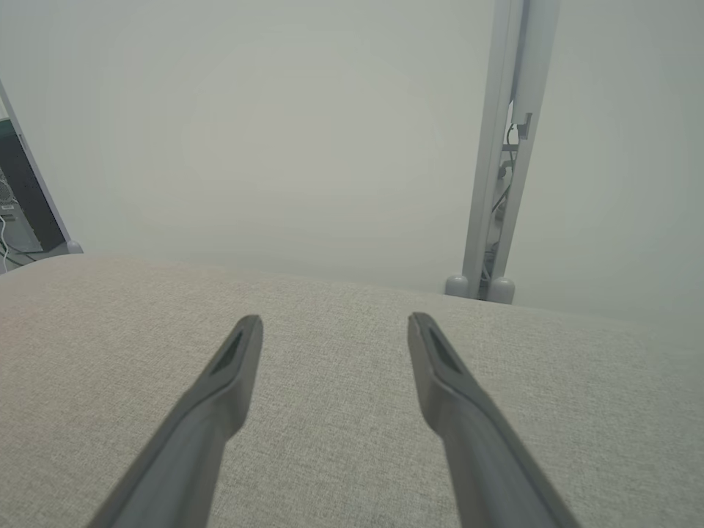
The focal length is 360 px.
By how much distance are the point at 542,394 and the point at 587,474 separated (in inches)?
2.38

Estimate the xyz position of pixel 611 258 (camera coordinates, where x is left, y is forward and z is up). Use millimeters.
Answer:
(-402, 585, 8)

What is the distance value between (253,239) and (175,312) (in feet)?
1.382

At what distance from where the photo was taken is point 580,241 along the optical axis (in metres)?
0.589

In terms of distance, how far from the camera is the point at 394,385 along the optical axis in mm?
255

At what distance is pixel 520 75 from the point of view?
0.523m

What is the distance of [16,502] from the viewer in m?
0.181

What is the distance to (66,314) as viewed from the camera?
35.9 centimetres

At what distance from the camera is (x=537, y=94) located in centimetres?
52.3

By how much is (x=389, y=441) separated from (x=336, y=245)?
522 mm

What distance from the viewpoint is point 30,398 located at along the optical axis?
0.251 m

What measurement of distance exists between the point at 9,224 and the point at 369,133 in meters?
1.649

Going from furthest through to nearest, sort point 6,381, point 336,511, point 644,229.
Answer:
point 644,229
point 6,381
point 336,511

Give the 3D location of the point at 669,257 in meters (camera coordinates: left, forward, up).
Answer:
(-0.470, 0.554, 0.010)

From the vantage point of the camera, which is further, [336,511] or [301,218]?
[301,218]

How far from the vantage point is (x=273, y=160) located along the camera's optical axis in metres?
0.669

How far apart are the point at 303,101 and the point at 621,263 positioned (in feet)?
1.857

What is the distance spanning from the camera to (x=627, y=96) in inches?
19.27

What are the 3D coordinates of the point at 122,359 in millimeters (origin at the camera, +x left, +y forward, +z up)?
(195, 287, -81)

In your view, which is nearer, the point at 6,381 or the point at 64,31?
the point at 6,381

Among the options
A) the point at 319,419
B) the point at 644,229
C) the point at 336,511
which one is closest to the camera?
the point at 336,511

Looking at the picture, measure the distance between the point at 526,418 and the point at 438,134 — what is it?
456 millimetres

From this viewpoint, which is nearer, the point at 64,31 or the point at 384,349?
the point at 384,349
